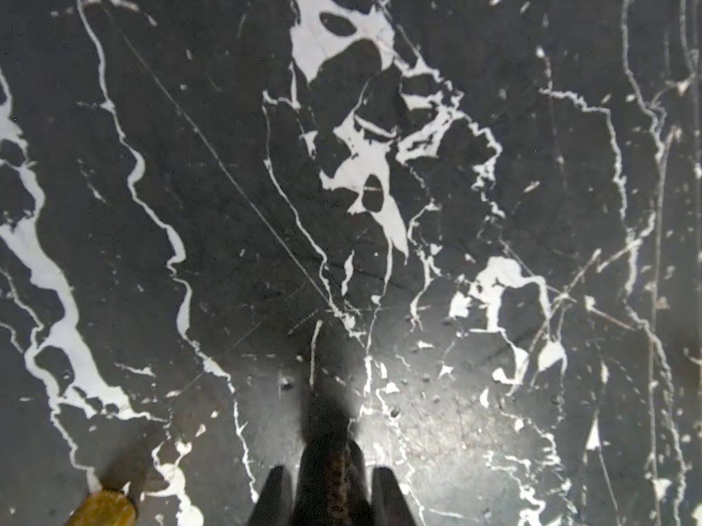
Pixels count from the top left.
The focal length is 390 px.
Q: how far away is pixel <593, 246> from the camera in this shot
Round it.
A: Pixel <593, 246> sits 5 inches from the camera.
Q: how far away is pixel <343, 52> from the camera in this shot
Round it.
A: Pixel <343, 52> sits 4 inches from the camera.
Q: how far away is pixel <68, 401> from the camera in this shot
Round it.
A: Pixel <68, 401> sits 5 inches from the camera.
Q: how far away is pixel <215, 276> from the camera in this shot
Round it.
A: Pixel <215, 276> sits 4 inches from the camera.
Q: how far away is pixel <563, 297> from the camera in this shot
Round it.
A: Pixel <563, 297> sits 5 inches from the camera.
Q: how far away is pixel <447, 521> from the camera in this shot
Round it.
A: Pixel <447, 521> sits 5 inches from the camera.
